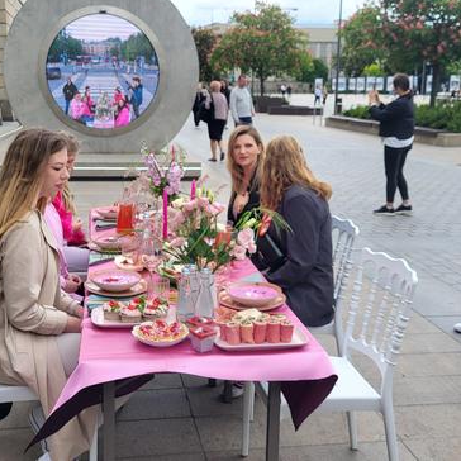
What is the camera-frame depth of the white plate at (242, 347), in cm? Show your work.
Edge pixels: (215, 345), (305, 339)
Physical size across the line of sight ≈ 36.3 cm
Apparent size = √((305 − 215)² + (345 − 339)²) = 90 px
Focal length ≈ 600 px
Depth = focal length × physical size ÷ apparent size = 600 × 36.3 ÷ 90 = 242.0 cm
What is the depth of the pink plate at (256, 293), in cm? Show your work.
Edge pixels: (227, 294), (281, 294)
Physical size across the line of sight ≈ 25.7 cm
Apparent size = 281 − 227 = 54 px
Depth = focal length × physical size ÷ apparent size = 600 × 25.7 ÷ 54 = 285.6 cm
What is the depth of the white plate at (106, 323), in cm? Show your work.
Edge pixels: (92, 309), (131, 327)
Physical size across the line of sight ≈ 18.7 cm
Apparent size = √((131 − 92)² + (327 − 309)²) = 43 px
Depth = focal length × physical size ÷ apparent size = 600 × 18.7 ÷ 43 = 260.9 cm
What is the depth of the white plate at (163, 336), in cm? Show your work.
Edge pixels: (131, 334), (188, 334)
Physical size across the line of sight ≈ 22.7 cm
Apparent size = 188 − 131 = 57 px
Depth = focal length × physical size ÷ apparent size = 600 × 22.7 ÷ 57 = 238.9 cm
